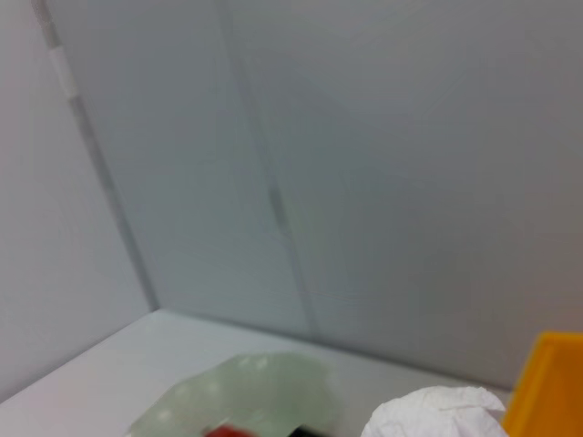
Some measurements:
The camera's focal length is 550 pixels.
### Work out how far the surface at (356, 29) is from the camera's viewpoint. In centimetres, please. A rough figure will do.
Looks like 51 cm.

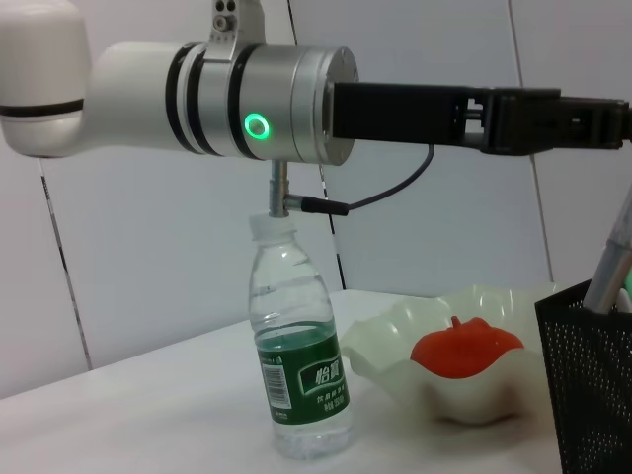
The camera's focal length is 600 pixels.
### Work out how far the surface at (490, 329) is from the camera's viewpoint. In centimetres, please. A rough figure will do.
Looks like 44 cm.

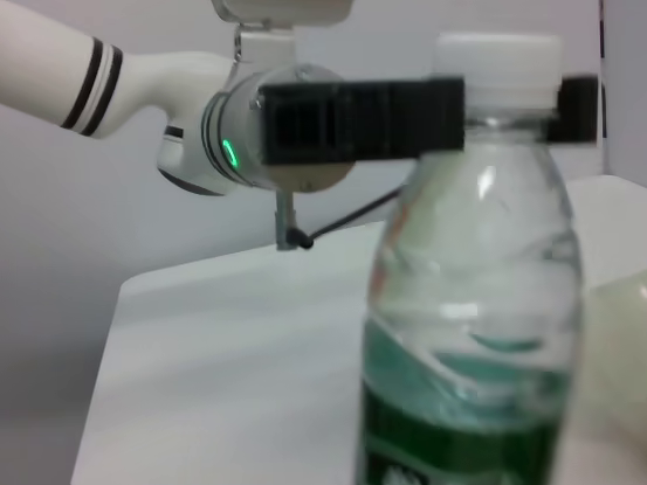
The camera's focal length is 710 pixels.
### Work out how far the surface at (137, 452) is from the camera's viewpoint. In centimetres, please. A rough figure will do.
Looks like 48 cm.

